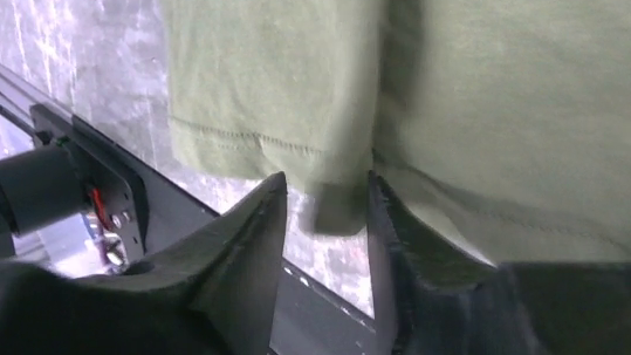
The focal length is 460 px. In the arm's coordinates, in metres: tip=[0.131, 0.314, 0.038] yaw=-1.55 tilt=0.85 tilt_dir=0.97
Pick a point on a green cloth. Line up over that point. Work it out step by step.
Green cloth: at (485, 20)
Going straight down, the gripper lands at: (357, 169)
Offset right in the picture ≈ 0.034 m
Offset up in the picture ≈ 0.053 m
Picture right, in the arm's axes = (cos(yaw), sin(yaw)) = (cos(-1.55), sin(-1.55)) = (0.021, -1.000)
Picture up, in the arm's axes = (-sin(yaw), cos(yaw)) = (1.000, 0.021)
Move = offset right · picture right + offset up · picture up = 0.034 · (0.021, -1.000) + 0.053 · (1.000, 0.021) = (0.054, -0.033) m
Target = tip + move = (0.131, 0.314) + (0.054, -0.033) = (0.185, 0.281) m
Length of the move = √(0.054² + (-0.033)²) = 0.063 m
Lined up before the move (within 0.02 m)? 0.063 ≥ 0.02, so no
